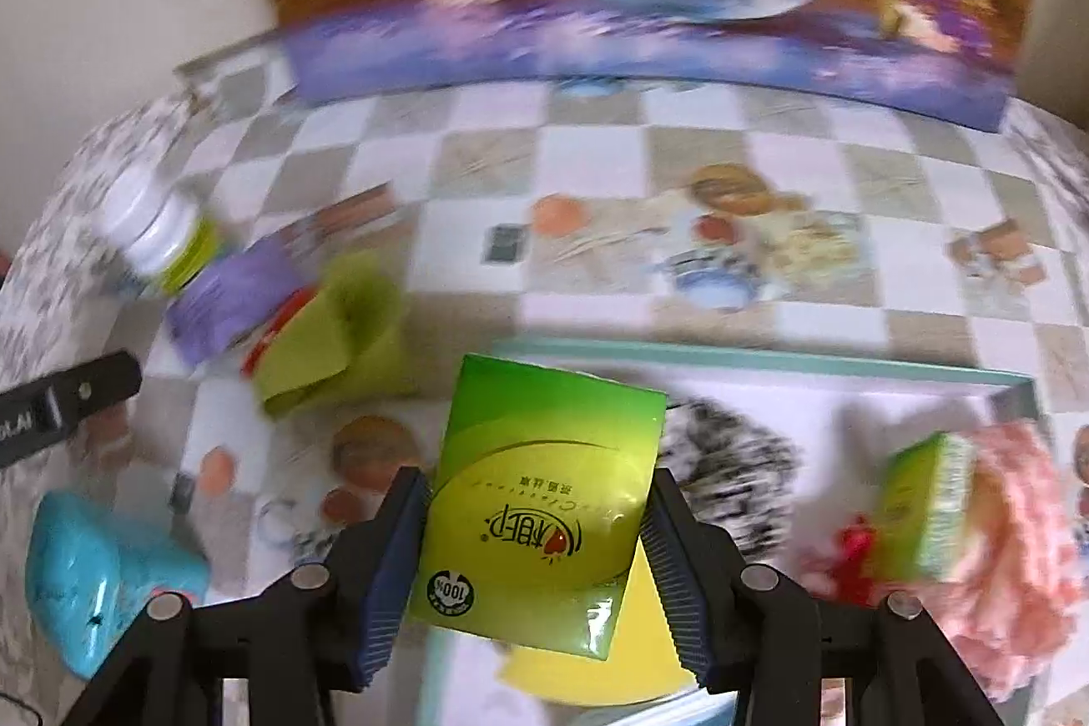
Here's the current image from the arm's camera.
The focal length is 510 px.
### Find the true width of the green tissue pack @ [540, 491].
approximately 4.5 cm

